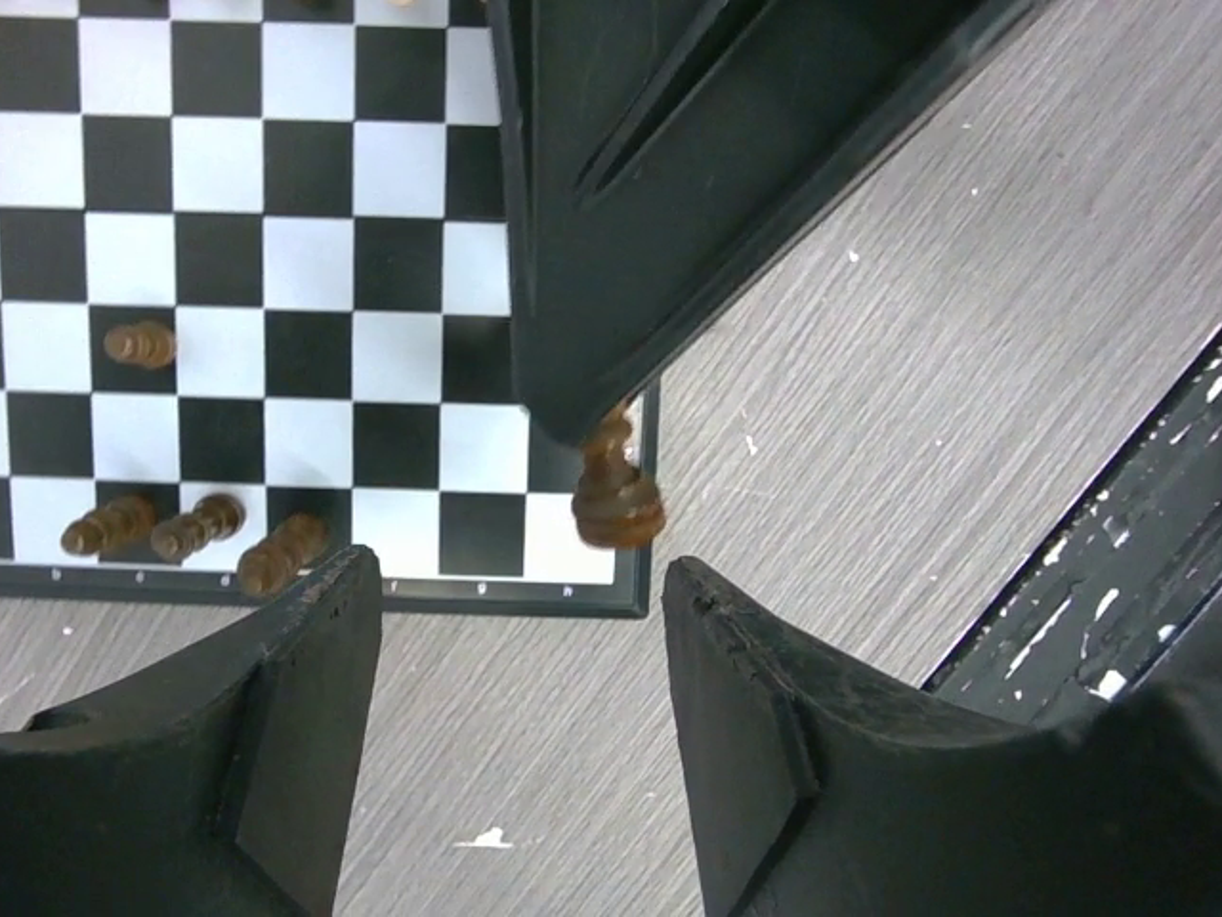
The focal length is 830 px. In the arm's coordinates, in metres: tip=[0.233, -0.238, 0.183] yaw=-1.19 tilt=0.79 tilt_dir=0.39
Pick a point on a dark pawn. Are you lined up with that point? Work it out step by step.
Dark pawn: at (619, 514)
Going straight down, the gripper lands at: (530, 472)
Gap right in the image ≈ 0.017 m
Gap up in the image ≈ 0.010 m (measured parallel to the ground, though from here the point appears below the landing spot)
Image right, in the arm's axes = (cos(yaw), sin(yaw)) = (cos(-1.19), sin(-1.19)) = (0.372, -0.928)
Image up, in the arm's axes = (-sin(yaw), cos(yaw)) = (0.928, 0.372)
Move = gap right × image right + gap up × image up = 0.017 × (0.372, -0.928) + 0.010 × (0.928, 0.372) = (0.016, -0.012) m
Goal = tip + move = (0.233, -0.238) + (0.016, -0.012) = (0.249, -0.250) m
Distance to move = √(0.016² + (-0.012)²) = 0.02000 m
Lined up (within 0.02 m)? 0.02000 ≥ 0.02, so no
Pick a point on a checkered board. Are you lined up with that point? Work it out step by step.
Checkered board: at (209, 167)
Going straight down, the gripper lands at: (530, 472)
Gap right in the image ≈ -0.110 m
Gap up in the image ≈ 0.109 m
Image right, in the arm's axes = (cos(yaw), sin(yaw)) = (cos(-1.19), sin(-1.19)) = (0.372, -0.928)
Image up, in the arm's axes = (-sin(yaw), cos(yaw)) = (0.928, 0.372)
Move = gap right × image right + gap up × image up = -0.110 × (0.372, -0.928) + 0.109 × (0.928, 0.372) = (0.060, 0.143) m
Goal = tip + move = (0.233, -0.238) + (0.060, 0.143) = (0.293, -0.095) m
Distance to move = √(0.060² + 0.143²) = 0.155 m
Lined up (within 0.02 m)? 0.155 ≥ 0.02, so no
